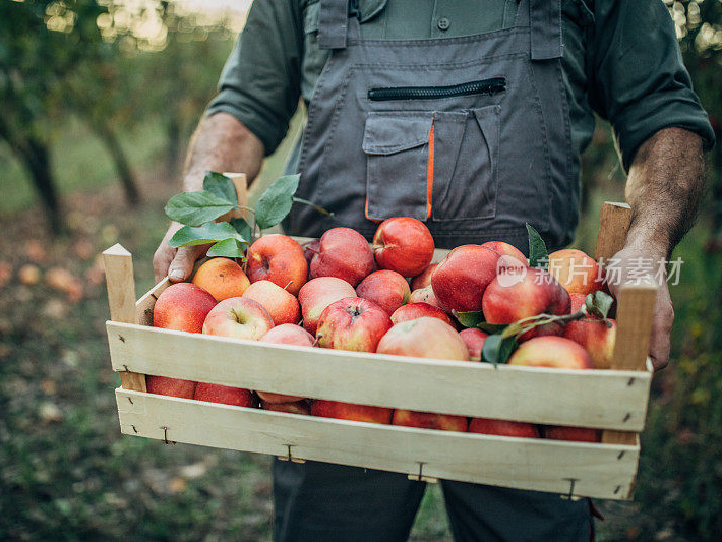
- Roughly how long would you say the wooden plank at x=392, y=379 is in mm? Leave out the unit.
= 466
- Of the zipper on pocket and the pile of apples, which lies nearer to the camera?
= pile of apples
- Do you know how wide the crate corner post at x=122, y=301 is in mm? Leave out the unit.
= 25
- hmm, the zipper on pocket or the pile of apples, which one is actually larger
= pile of apples
- How long is the orange-red apple at x=424, y=340 in reality in mm? Leave out the unit.
= 76
- Along whichever side is longest, how long is the wooden crate in mm? Leave out the unit.
= 475
